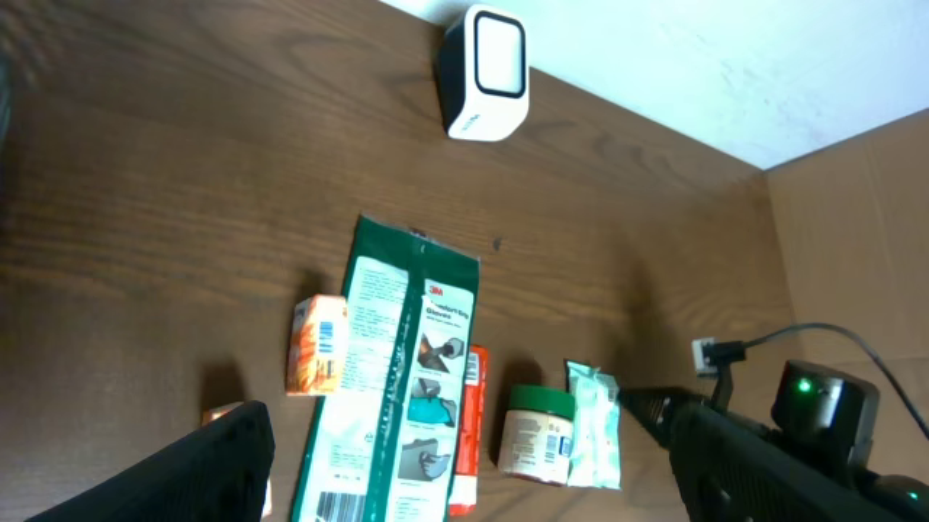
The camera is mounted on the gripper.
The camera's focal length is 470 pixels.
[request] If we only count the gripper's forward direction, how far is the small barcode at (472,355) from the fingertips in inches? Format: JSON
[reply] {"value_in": 12.4}
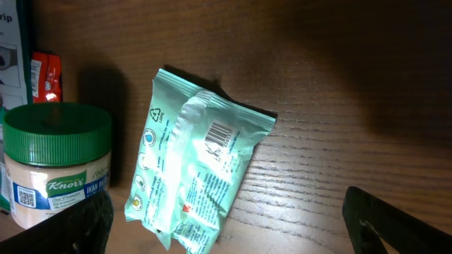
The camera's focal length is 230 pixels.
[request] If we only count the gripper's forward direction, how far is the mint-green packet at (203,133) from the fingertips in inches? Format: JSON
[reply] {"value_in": 2.2}
